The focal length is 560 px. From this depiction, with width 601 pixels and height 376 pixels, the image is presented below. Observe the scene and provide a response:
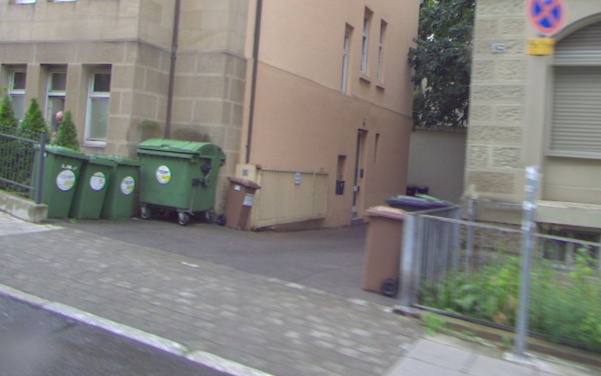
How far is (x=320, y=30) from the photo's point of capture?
46.3ft

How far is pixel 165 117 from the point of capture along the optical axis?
11243mm

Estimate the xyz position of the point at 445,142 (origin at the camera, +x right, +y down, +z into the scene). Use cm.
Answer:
(748, -227, 2815)

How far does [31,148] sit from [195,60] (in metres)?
3.39

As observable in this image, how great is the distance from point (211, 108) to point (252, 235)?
2463mm

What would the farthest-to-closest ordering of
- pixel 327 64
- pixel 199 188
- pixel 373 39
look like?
pixel 373 39 → pixel 327 64 → pixel 199 188

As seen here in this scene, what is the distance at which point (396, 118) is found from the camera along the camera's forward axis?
19.7 m

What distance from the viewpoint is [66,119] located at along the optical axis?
985 centimetres

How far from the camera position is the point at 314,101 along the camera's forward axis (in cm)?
1404

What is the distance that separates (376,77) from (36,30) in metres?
9.90

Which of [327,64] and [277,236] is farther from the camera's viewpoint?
[327,64]

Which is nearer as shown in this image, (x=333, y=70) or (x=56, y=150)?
(x=56, y=150)

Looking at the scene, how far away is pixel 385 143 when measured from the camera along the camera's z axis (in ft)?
62.1

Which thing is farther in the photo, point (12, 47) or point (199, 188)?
point (12, 47)

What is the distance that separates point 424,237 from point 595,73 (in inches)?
165

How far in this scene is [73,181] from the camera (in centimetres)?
889

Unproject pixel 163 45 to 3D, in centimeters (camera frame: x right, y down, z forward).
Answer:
(-266, -268, 1105)

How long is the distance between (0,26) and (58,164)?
17.2 ft

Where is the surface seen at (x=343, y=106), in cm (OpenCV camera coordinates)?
(122, -221, 1559)

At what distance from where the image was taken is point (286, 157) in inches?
513

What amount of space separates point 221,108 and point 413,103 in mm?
12363

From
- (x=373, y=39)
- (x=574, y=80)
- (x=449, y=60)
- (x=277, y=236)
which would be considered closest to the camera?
(x=574, y=80)

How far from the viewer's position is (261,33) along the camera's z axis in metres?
11.8
